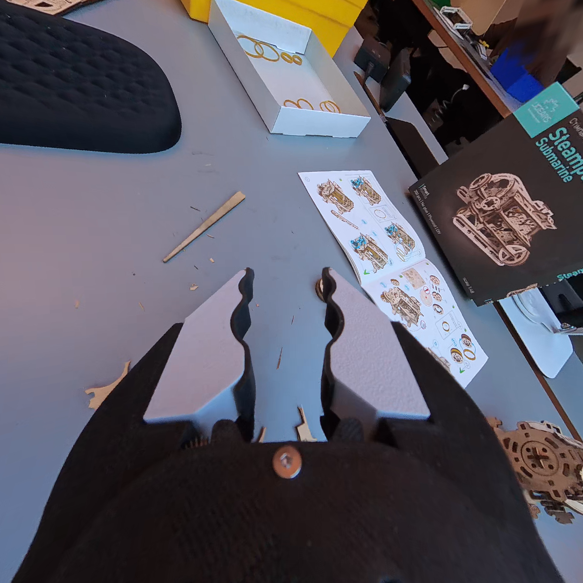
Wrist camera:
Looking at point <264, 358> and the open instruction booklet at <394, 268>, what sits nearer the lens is point <264, 358>.
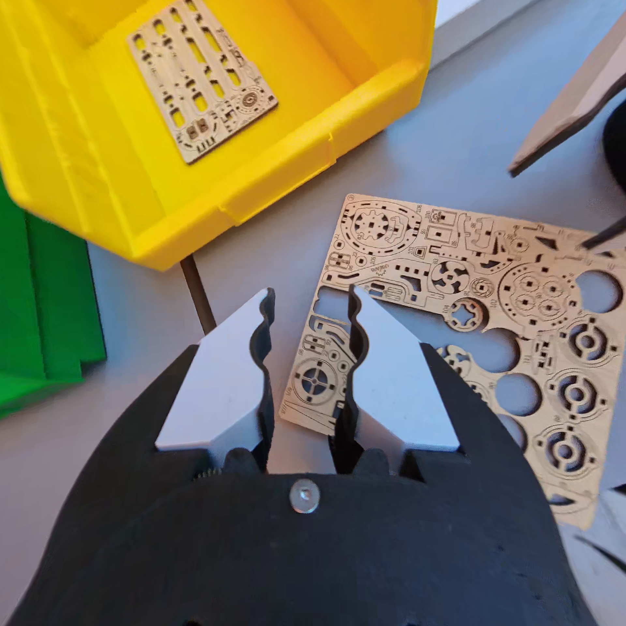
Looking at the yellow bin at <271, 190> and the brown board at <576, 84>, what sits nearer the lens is the brown board.
